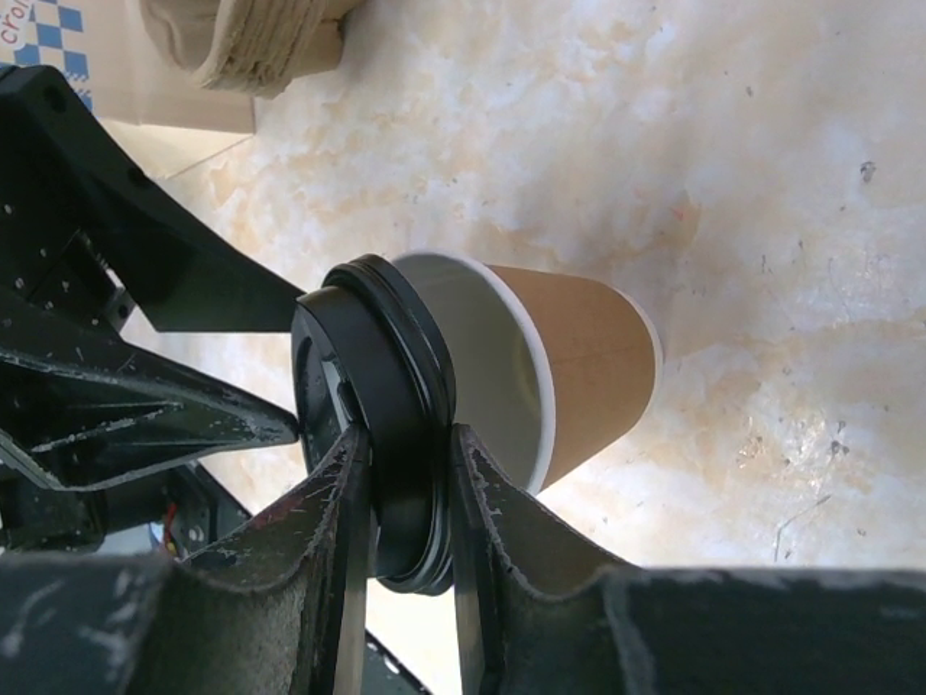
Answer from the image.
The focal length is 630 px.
Q: Which way is the cup at pixel (x=551, y=340) from the gripper, left or right?
a. left
b. right
A: b. right
Q: Is the cup at pixel (x=551, y=340) still farther away than 4.6 centimeters along the line the tool tip is pointing?
a. No
b. Yes
A: a. No
